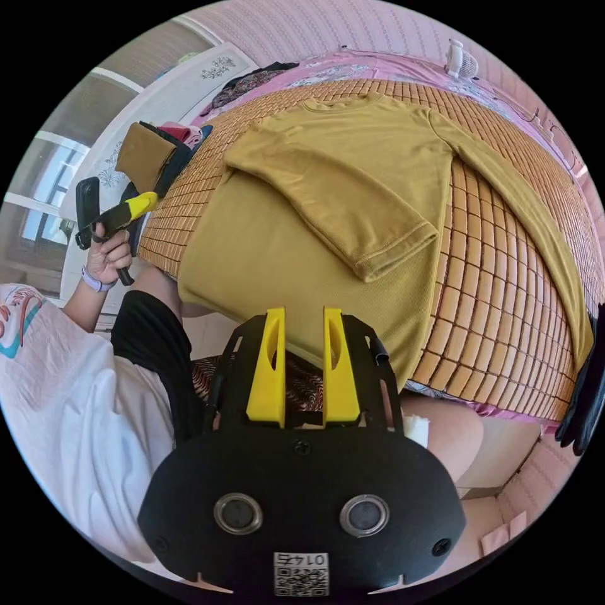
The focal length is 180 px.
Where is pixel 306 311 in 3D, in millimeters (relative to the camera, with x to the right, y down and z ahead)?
(3, 3, 215)

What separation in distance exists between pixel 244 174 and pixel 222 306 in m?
0.273

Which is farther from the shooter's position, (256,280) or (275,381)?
(256,280)

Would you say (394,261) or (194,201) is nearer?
(394,261)

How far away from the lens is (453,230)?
0.525 feet

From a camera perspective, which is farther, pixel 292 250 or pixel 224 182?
pixel 224 182

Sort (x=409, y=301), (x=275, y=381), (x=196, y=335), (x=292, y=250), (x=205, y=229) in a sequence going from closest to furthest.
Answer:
(x=275, y=381) < (x=409, y=301) < (x=292, y=250) < (x=205, y=229) < (x=196, y=335)

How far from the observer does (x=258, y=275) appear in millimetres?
246

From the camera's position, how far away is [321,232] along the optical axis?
0.212 m

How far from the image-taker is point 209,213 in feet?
1.003

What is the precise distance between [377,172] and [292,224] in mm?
151

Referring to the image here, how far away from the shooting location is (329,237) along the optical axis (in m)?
0.206

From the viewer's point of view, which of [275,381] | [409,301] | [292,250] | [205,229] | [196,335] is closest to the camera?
[275,381]

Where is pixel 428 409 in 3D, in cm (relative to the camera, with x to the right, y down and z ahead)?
(16.0, 12.8, 17.0)

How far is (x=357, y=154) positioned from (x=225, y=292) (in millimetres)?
314

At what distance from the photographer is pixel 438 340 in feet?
0.526

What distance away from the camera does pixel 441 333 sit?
160 millimetres

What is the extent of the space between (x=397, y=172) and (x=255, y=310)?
290mm

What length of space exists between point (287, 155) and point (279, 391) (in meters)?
0.367

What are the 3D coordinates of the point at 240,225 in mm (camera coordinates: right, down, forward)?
(-109, -142, 273)

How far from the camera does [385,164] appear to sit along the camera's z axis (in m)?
0.197

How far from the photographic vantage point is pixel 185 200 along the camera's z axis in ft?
1.230

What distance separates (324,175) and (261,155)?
160 millimetres
